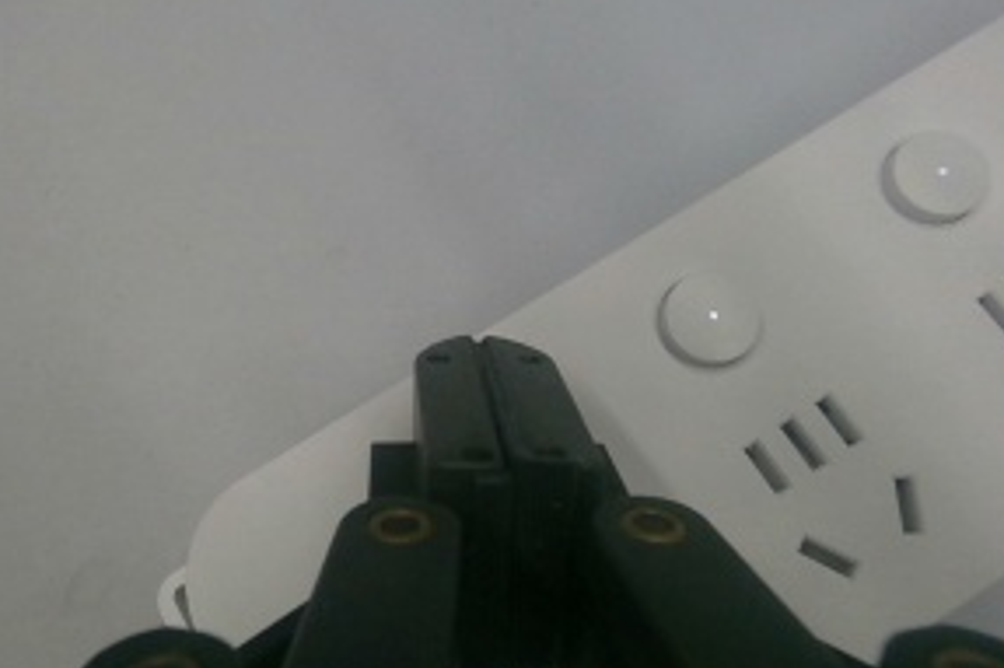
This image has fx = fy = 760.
Quick one: depth of the round button at (708, 313)?
Answer: roughly 11.3 centimeters
Does the round button at (708, 313) stretch wider than 2.7 centimeters? Write 1 for yes and 0 for no.
Answer: 0
At what distance from the camera does the white power strip at (844, 351) appear?
Answer: roughly 11.1 centimeters
